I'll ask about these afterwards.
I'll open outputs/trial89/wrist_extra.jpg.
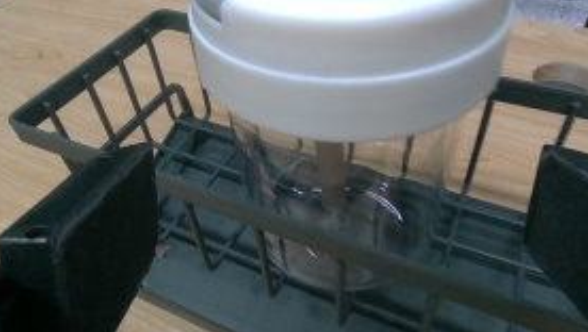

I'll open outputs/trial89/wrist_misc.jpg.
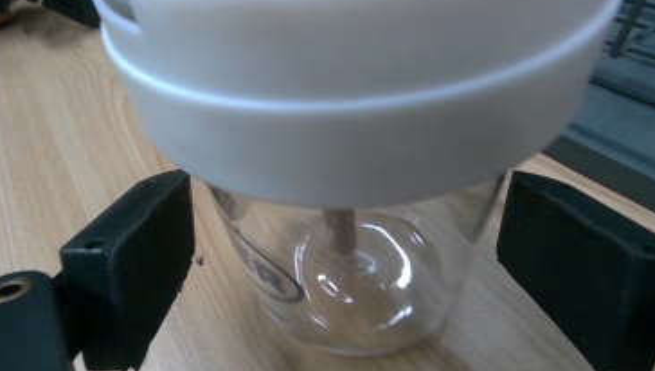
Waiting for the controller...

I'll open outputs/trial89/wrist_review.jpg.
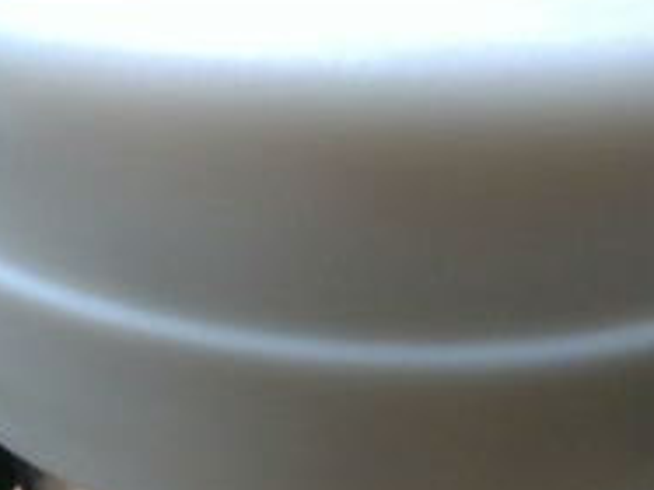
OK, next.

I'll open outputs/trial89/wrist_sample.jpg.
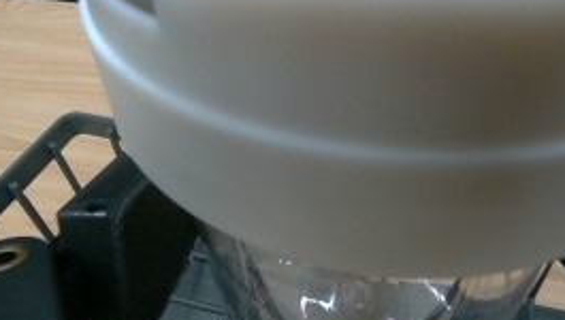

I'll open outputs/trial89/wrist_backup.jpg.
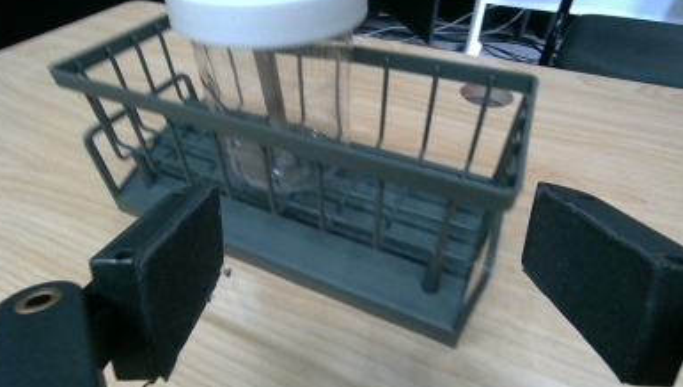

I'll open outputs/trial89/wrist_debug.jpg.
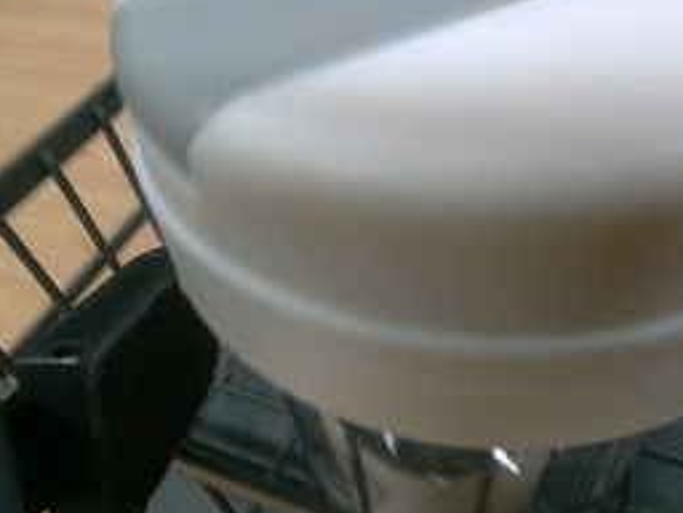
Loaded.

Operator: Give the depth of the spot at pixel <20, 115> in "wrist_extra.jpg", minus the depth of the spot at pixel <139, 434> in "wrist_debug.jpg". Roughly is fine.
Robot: 92 mm.
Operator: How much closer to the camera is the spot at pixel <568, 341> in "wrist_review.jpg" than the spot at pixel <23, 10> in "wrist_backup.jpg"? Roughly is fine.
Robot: 868 mm.
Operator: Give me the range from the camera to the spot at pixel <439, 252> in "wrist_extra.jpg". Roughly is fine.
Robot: 196 mm.
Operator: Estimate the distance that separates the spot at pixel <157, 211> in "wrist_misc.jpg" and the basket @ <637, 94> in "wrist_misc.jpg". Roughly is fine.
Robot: 183 mm.
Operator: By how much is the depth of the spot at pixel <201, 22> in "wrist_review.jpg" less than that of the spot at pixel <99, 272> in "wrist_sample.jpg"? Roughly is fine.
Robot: 33 mm.
